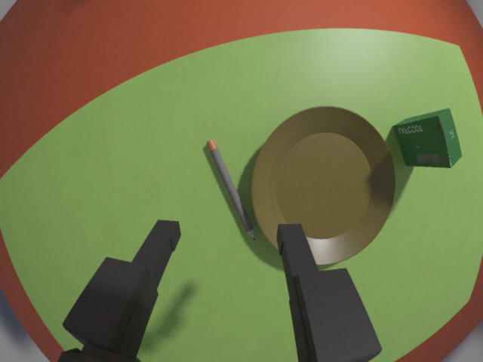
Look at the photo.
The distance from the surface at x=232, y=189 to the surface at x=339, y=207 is 14.2 cm.
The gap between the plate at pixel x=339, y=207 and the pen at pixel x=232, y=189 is 1.8 cm.
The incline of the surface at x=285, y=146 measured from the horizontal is 31 degrees.
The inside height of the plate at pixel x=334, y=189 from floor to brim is 1.8 cm.
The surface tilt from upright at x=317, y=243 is 59 degrees.
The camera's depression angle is 85 degrees.
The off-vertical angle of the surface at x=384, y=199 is 58 degrees.
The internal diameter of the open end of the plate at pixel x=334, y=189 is 19.6 cm.
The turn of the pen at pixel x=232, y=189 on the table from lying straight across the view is 66 degrees.
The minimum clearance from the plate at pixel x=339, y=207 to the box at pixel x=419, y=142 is 4.3 cm.
